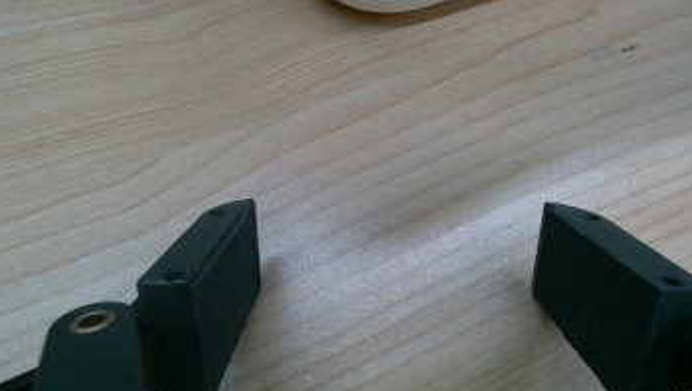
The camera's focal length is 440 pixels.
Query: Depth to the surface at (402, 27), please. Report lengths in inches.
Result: 6.0 inches
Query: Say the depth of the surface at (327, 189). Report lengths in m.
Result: 0.120 meters
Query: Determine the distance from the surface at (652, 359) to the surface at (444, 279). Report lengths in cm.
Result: 5.1 centimeters
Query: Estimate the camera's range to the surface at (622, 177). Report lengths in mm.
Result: 121 millimeters
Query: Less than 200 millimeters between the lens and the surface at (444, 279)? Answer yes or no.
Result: yes
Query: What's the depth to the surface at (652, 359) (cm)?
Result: 6.0 centimeters
